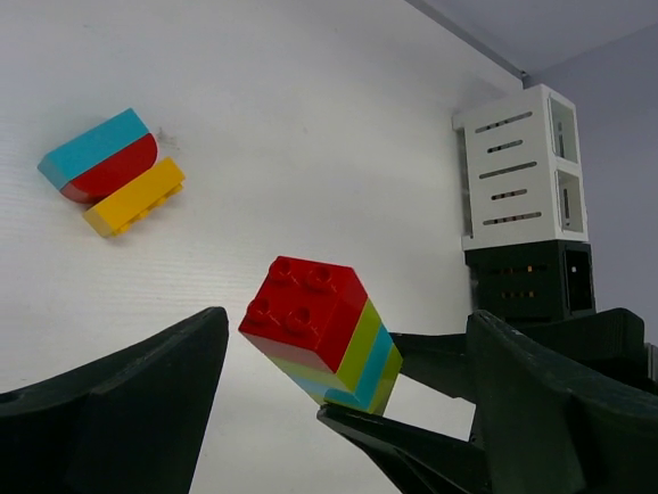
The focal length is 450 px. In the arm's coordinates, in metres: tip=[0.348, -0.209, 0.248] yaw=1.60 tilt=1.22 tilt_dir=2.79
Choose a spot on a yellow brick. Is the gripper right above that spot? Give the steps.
Yellow brick: pixel (130, 204)
Spot straight below the gripper: (343, 318)
Gap right in the picture ≈ -0.012 m
Gap up in the picture ≈ 0.081 m
Picture right, in the arm's axes = (cos(yaw), sin(yaw)) = (cos(1.60), sin(1.60)) = (-0.029, 1.000)
Picture up, in the arm's axes = (-sin(yaw), cos(yaw)) = (-1.000, -0.029)
Move = gap right × picture right + gap up × picture up = -0.012 × (-0.029, 1.000) + 0.081 × (-1.000, -0.029) = (-0.081, -0.014) m
Goal = tip + move = (0.348, -0.209) + (-0.081, -0.014) = (0.267, -0.223) m
Distance to move = √((-0.081)² + (-0.014)²) = 0.082 m
Lined up (within 0.02 m)? 0.082 ≥ 0.02, so no
